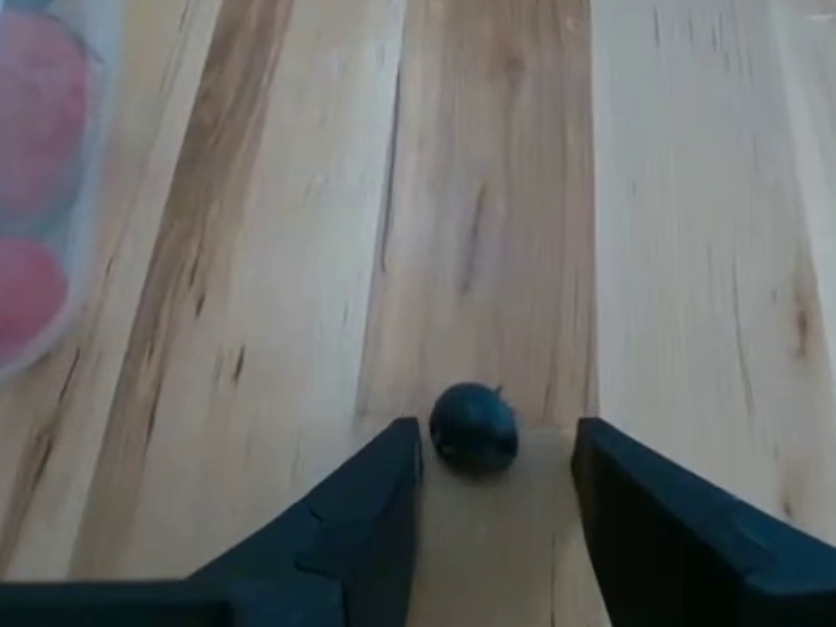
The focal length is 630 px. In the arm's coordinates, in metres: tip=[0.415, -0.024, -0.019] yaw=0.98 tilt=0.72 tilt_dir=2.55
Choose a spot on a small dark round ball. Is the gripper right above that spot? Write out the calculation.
Small dark round ball: at (476, 428)
Where the gripper would land: (506, 451)
Offset right in the image ≈ -0.006 m
Offset up in the image ≈ 0.003 m
Image right, in the arm's axes = (cos(yaw), sin(yaw)) = (cos(0.98), sin(0.98)) = (0.557, 0.830)
Image up, in the arm's axes = (-sin(yaw), cos(yaw)) = (-0.830, 0.557)
Move = offset right * image right + offset up * image up = -0.006 * (0.557, 0.830) + 0.003 * (-0.830, 0.557) = (-0.006, -0.003) m
New position = tip + move = (0.415, -0.024) + (-0.006, -0.003) = (0.409, -0.027) m
Length of the move = sqrt((-0.006)^2 + (-0.003)^2) = 0.007 m
Lined up (within 0.02 m)? 0.007 < 0.02, so yes
